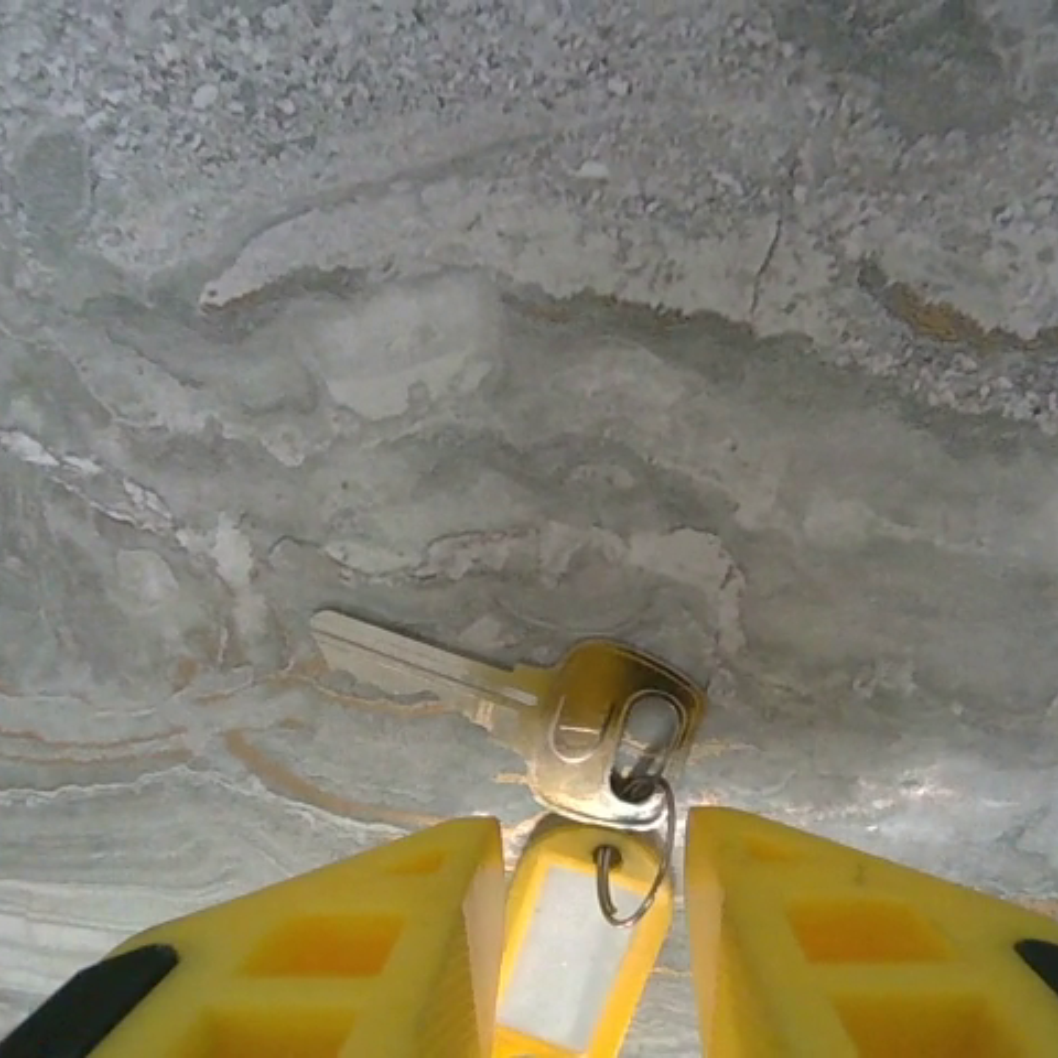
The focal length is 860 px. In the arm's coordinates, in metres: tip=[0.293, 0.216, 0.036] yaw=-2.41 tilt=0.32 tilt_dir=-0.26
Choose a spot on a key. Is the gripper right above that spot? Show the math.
Key: pixel (541, 706)
Going straight down, the gripper lands at: (622, 774)
Offset right in the picture ≈ -0.010 m
Offset up in the picture ≈ 0.009 m
Picture right, in the arm's axes = (cos(yaw), sin(yaw)) = (cos(-2.41), sin(-2.41)) = (-0.744, -0.668)
Picture up, in the arm's axes = (-sin(yaw), cos(yaw)) = (0.668, -0.744)
Move = offset right × picture right + offset up × picture up = -0.010 × (-0.744, -0.668) + 0.009 × (0.668, -0.744) = (0.013, 0.000) m
Target = tip + move = (0.293, 0.216) + (0.013, 0.000) = (0.306, 0.216) m
Length of the move = √(0.013² + 0.000²) = 0.013 m
Lined up (within 0.02 m)? 0.013 < 0.02, so yes
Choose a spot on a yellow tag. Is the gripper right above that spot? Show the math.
Yellow tag: pixel (560, 970)
Going straight down, the gripper lands at: (622, 774)
Offset right in the picture ≈ -0.009 m
Offset up in the picture ≈ -0.030 m
Picture right, in the arm's axes = (cos(yaw), sin(yaw)) = (cos(-2.41), sin(-2.41)) = (-0.744, -0.668)
Picture up, in the arm's axes = (-sin(yaw), cos(yaw)) = (0.668, -0.744)
Move = offset right × picture right + offset up × picture up = -0.009 × (-0.744, -0.668) + (-0.030) × (0.668, -0.744) = (-0.013, 0.028) m
Target = tip + move = (0.293, 0.216) + (-0.013, 0.028) = (0.280, 0.244) m
Length of the move = √((-0.013)² + 0.028²) = 0.031 m
Lined up (within 0.02 m)? 0.031 ≥ 0.02, so no
